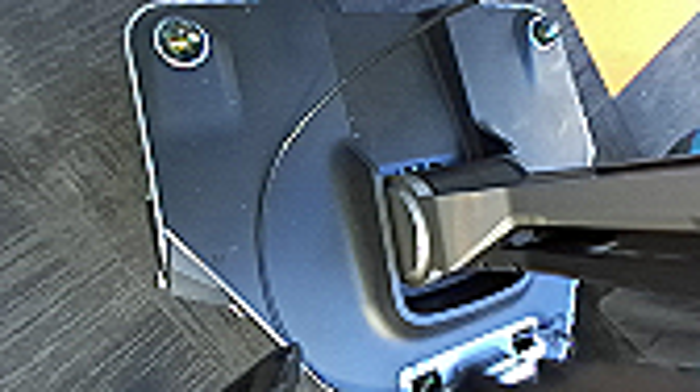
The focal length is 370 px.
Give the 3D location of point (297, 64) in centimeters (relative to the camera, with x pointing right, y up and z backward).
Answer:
(-5.6, 16.9, -44.5)

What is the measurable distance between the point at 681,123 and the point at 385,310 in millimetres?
1569

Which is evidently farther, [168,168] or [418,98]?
[418,98]

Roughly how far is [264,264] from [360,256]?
11.2 cm

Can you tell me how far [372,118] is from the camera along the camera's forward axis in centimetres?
49.8

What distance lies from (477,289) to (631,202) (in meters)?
0.253

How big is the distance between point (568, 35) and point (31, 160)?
1391mm

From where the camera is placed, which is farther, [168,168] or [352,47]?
[352,47]

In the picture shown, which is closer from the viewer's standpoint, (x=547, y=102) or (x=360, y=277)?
(x=360, y=277)

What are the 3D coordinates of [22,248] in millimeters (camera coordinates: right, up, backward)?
(-484, -63, -557)

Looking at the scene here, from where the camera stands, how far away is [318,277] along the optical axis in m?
0.421

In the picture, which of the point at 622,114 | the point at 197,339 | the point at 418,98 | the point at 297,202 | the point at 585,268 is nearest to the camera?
the point at 585,268

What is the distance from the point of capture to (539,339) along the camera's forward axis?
51.2cm

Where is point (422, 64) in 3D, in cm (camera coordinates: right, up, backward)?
(11.2, 20.3, -53.5)

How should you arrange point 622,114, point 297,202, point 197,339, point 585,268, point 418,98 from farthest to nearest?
1. point 622,114
2. point 197,339
3. point 418,98
4. point 297,202
5. point 585,268

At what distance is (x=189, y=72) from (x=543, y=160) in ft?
1.615

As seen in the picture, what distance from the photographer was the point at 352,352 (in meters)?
0.423

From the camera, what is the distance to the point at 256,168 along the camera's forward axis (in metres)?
0.411

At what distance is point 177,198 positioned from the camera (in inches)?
14.79

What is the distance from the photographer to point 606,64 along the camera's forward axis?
1.193 meters

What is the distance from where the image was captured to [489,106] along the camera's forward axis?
0.535 m

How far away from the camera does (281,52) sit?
43.9cm

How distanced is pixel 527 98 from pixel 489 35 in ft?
0.356
